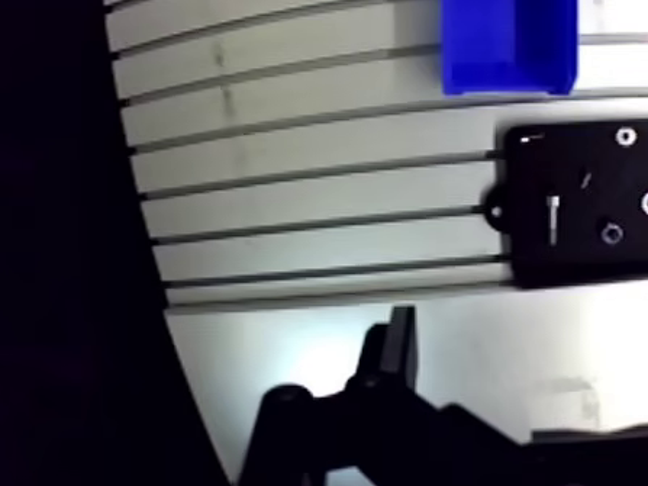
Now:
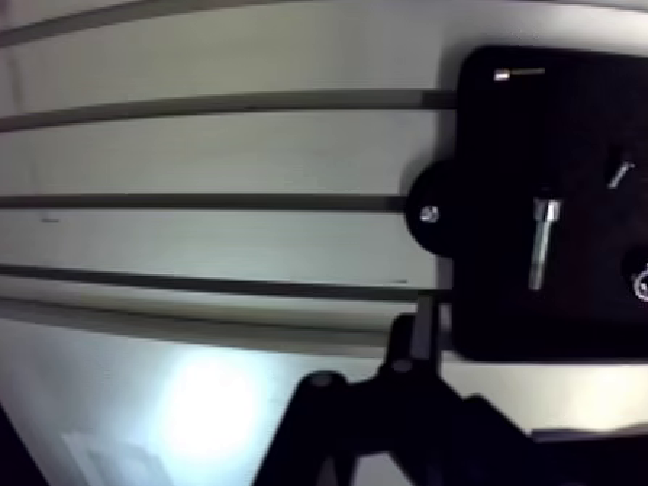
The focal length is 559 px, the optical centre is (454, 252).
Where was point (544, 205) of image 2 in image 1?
[551, 198]
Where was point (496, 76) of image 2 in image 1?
[522, 140]
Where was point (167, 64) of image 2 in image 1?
[347, 145]
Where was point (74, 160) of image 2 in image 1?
[281, 202]
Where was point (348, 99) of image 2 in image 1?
[449, 158]
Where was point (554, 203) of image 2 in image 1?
[556, 197]
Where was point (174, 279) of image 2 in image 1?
[346, 268]
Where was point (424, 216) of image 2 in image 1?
[493, 213]
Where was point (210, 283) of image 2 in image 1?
[371, 267]
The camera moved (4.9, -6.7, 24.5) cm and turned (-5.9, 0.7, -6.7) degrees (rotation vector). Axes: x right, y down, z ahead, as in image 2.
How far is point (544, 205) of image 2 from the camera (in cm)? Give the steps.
Same point in image 1: (551, 198)
Lens distortion: small
Corrected for the turn = (551, 198) rotated by (5.9, -0.7, 6.7) degrees = (554, 151)
Shift in y = 151 - 205 = -54 px
Pixels from centre = 151 - 252 = -101 px
Depth = (focal length × move down - pixels from centre × move ahead) / shift = (559 × (-6.7) - (-101) × 24.5) / (-54) = (-3745.3 - (-2474.5)) / (-54) = -1270.8 / (-54) = 23.5 cm
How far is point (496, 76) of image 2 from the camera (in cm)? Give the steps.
Same point in image 1: (522, 140)
Lens distortion: too large to triangulate
Estimated depth ≈ 21.6 cm
